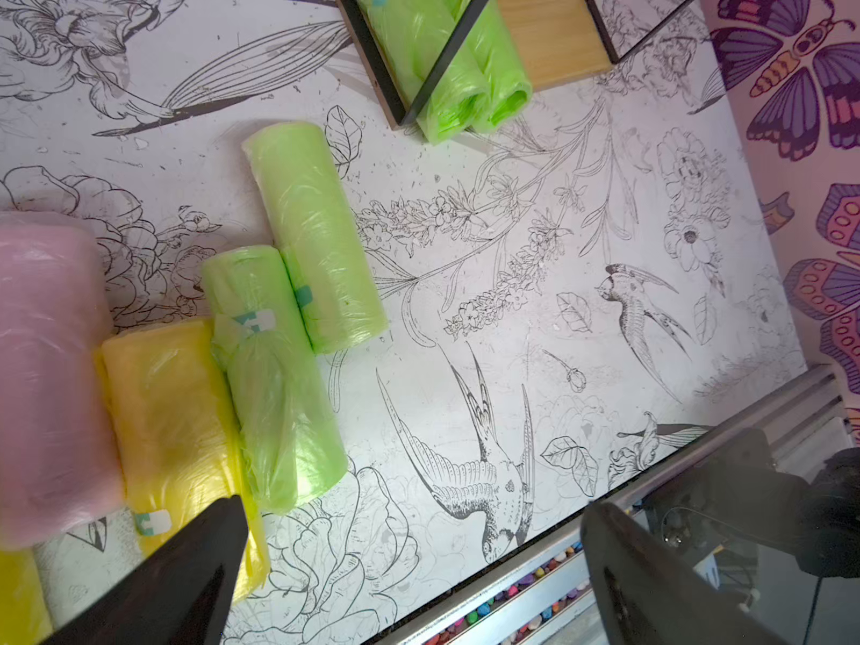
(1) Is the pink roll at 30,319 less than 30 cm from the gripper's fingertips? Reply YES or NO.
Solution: YES
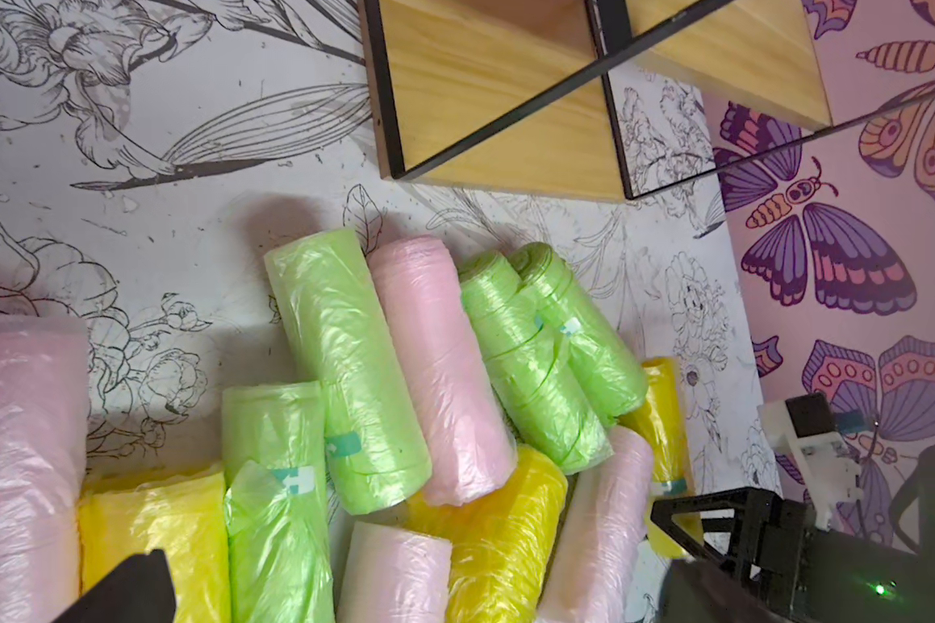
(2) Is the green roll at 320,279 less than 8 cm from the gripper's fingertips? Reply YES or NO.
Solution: NO
